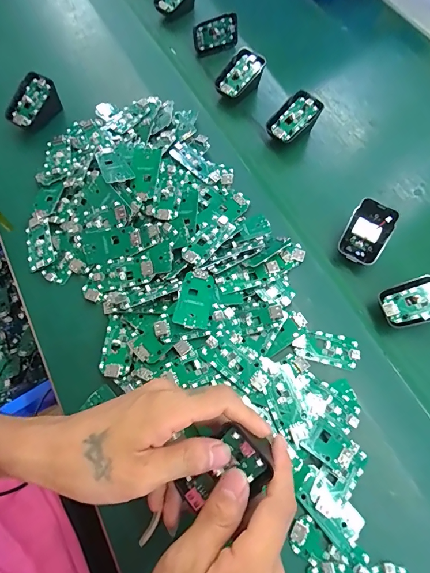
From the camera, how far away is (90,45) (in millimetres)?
532

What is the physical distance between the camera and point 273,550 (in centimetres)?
19.9

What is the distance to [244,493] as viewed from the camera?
0.725ft

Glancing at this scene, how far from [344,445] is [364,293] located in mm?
168

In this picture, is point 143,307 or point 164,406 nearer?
point 164,406

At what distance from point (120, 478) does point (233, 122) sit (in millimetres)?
444

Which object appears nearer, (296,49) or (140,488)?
(140,488)

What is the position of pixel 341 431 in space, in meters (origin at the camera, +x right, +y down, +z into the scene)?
(0.112, 0.128, 0.314)

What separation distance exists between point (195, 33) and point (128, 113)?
17.6 cm

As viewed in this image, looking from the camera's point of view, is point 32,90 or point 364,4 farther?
point 364,4

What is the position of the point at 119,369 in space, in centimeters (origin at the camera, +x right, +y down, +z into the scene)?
(-8.9, 7.7, 33.2)

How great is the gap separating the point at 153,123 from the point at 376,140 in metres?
0.300

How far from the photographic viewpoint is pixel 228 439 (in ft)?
0.761

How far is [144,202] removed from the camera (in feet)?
1.262

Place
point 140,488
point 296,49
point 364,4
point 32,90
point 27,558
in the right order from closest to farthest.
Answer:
point 140,488 → point 27,558 → point 32,90 → point 296,49 → point 364,4

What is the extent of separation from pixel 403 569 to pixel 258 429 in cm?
18.3

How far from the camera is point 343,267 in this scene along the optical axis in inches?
16.16

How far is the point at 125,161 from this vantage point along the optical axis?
40.0cm

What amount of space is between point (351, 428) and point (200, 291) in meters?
0.185

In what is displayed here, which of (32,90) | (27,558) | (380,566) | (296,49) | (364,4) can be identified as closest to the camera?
(380,566)

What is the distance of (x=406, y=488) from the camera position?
30.7 cm

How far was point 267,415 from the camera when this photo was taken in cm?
30.6

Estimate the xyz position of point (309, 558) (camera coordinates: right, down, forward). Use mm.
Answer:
(76, 219, 286)
